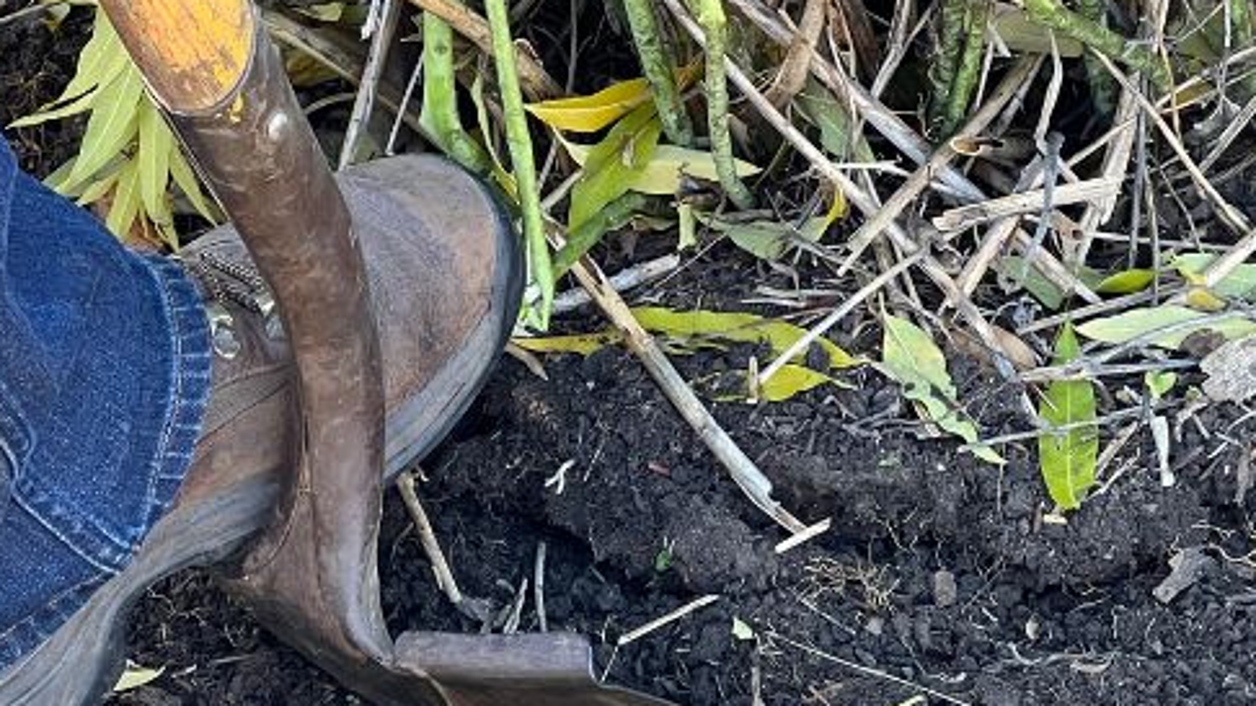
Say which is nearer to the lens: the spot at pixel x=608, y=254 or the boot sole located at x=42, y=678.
the boot sole located at x=42, y=678
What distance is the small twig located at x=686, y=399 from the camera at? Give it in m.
1.253 m
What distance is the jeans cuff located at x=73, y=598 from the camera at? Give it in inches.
43.4 in
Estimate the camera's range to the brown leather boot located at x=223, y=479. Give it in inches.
45.9 in
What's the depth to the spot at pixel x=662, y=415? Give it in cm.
125.9 cm
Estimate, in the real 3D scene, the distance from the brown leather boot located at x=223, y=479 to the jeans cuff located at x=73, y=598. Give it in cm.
8.4 cm
